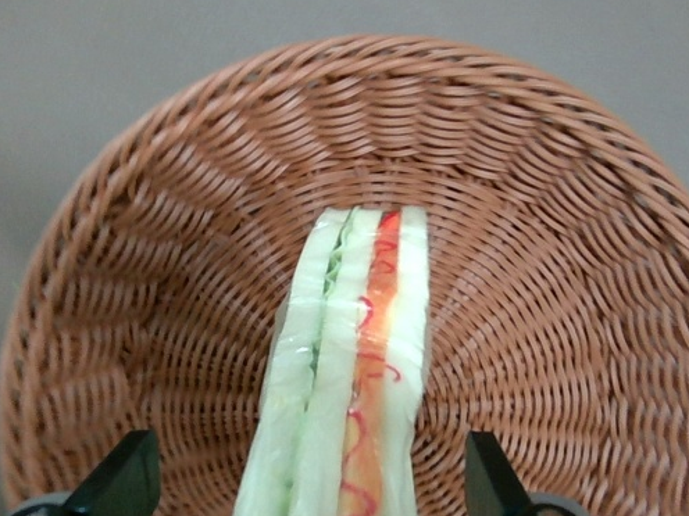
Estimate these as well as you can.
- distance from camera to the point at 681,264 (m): 0.210
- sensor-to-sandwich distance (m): 0.160
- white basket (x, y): No white basket in this image.
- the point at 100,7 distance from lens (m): 0.250
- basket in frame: Y.
